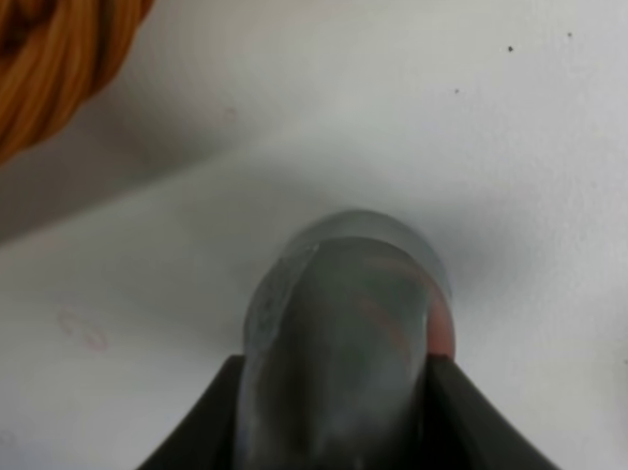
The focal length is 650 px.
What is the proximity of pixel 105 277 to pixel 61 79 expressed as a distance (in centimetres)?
11.4

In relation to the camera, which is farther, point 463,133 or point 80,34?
point 463,133

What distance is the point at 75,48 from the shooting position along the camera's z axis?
76 millimetres

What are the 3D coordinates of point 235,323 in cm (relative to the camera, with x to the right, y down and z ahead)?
(-2.2, 2.5, 18.1)

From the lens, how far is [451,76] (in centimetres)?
15.4

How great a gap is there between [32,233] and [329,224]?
0.274 feet

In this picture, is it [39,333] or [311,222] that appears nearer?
[311,222]

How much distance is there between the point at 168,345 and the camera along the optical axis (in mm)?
186

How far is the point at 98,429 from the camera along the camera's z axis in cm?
10.2

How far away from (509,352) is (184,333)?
88 mm

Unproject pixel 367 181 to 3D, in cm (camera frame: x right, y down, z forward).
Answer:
(1.3, -1.4, 16.4)

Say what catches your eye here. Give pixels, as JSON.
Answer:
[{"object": "grey bottle", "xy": [340, 328]}]

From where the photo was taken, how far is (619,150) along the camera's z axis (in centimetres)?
15.3

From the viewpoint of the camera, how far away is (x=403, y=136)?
160 millimetres

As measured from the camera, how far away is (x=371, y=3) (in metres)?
0.15

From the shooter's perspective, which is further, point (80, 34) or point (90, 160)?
point (90, 160)

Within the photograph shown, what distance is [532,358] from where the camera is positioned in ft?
0.56

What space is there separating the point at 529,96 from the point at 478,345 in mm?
64
